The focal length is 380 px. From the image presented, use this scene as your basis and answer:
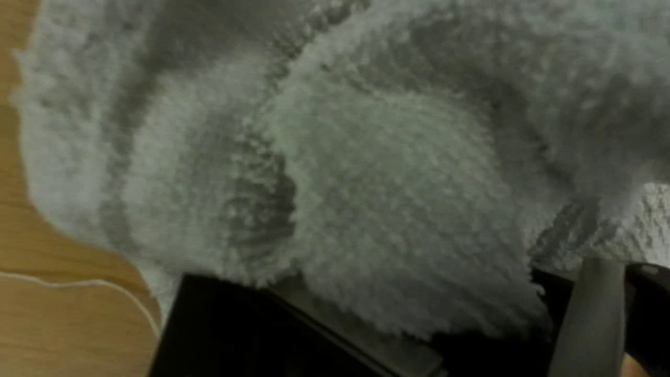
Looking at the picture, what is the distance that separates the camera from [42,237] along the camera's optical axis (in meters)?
0.120

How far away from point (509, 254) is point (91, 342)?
0.133 metres

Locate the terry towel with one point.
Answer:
(377,199)

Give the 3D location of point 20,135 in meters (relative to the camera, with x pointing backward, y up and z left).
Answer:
(-0.112, 0.016, 0.092)

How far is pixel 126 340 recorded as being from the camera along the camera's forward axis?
0.428 feet

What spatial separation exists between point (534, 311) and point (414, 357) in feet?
0.103

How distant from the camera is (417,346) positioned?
0.255ft

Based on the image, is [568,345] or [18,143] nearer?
[568,345]

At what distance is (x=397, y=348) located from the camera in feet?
0.257

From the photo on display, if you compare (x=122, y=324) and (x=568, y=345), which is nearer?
(x=568, y=345)

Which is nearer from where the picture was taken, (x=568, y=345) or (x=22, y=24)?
(x=568, y=345)

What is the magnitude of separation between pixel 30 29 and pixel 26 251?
0.219 ft

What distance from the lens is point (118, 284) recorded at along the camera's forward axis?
0.126 metres

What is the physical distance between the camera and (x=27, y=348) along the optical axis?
125 millimetres

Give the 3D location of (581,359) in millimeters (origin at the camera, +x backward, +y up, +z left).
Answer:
(-75, -33, -48)

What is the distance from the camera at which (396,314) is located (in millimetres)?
84

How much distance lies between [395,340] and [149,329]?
0.304ft

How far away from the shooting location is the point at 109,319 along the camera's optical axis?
0.421ft
